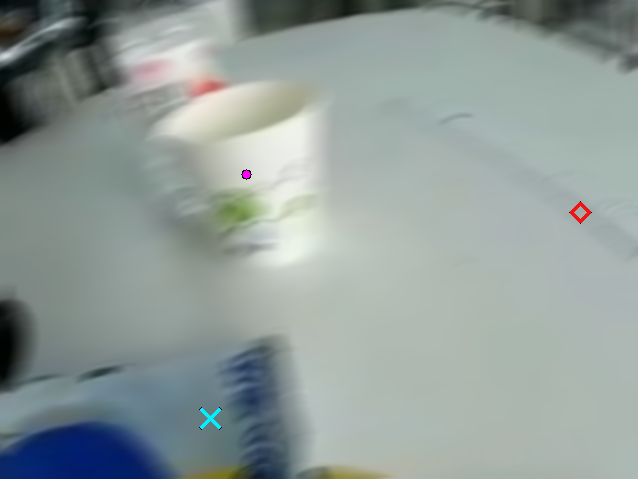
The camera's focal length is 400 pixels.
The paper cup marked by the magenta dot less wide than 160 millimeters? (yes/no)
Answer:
yes
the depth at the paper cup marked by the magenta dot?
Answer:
160 millimeters
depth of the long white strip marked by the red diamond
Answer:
192 millimeters
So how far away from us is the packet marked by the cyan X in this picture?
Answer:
148 millimeters
